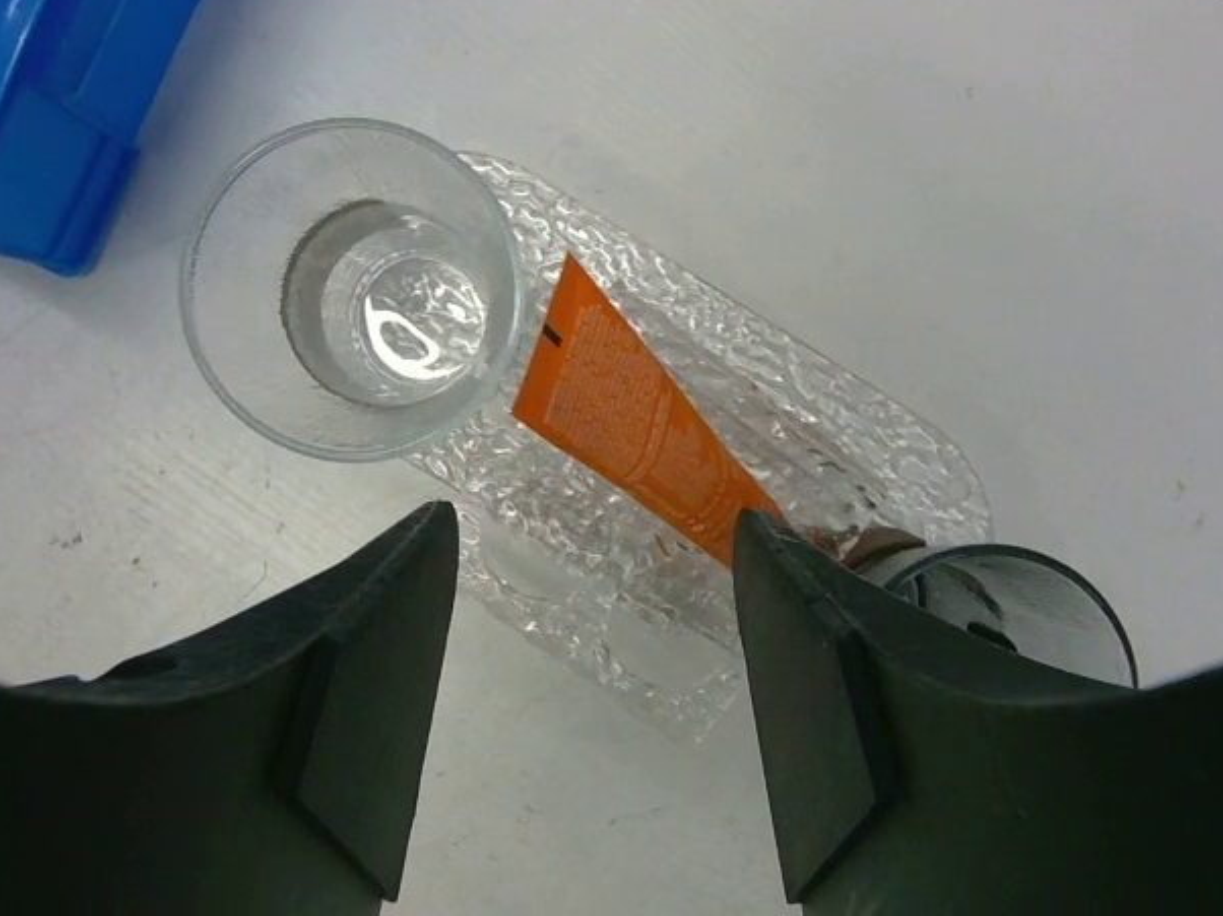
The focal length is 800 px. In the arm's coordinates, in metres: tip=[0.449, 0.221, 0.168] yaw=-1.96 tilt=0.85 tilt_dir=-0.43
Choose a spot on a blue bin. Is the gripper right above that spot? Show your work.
Blue bin: at (72, 23)
Going straight down, the gripper lands at: (575, 466)
Offset right in the picture ≈ -0.150 m
Offset up in the picture ≈ 0.134 m
Picture right, in the arm's axes = (cos(yaw), sin(yaw)) = (cos(-1.96), sin(-1.96)) = (-0.379, -0.925)
Picture up, in the arm's axes = (-sin(yaw), cos(yaw)) = (0.925, -0.379)
Move = offset right * picture right + offset up * picture up = -0.150 * (-0.379, -0.925) + 0.134 * (0.925, -0.379) = (0.181, 0.088) m
Goal = tip + move = (0.449, 0.221) + (0.181, 0.088) = (0.630, 0.309) m
Length of the move = sqrt(0.181^2 + 0.088^2) = 0.201 m
Lined up (within 0.02 m)? 0.201 >= 0.02, so no
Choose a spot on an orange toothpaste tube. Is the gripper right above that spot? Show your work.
Orange toothpaste tube: at (600, 397)
Going straight down, the gripper lands at: (575, 466)
Offset right in the picture ≈ 0.004 m
Offset up in the picture ≈ 0.025 m
Picture right, in the arm's axes = (cos(yaw), sin(yaw)) = (cos(-1.96), sin(-1.96)) = (-0.379, -0.925)
Picture up, in the arm's axes = (-sin(yaw), cos(yaw)) = (0.925, -0.379)
Move = offset right * picture right + offset up * picture up = 0.004 * (-0.379, -0.925) + 0.025 * (0.925, -0.379) = (0.022, -0.013) m
Goal = tip + move = (0.449, 0.221) + (0.022, -0.013) = (0.471, 0.208) m
Length of the move = sqrt(0.022^2 + (-0.013)^2) = 0.026 m
Lined up (within 0.02 m)? 0.026 >= 0.02, so no
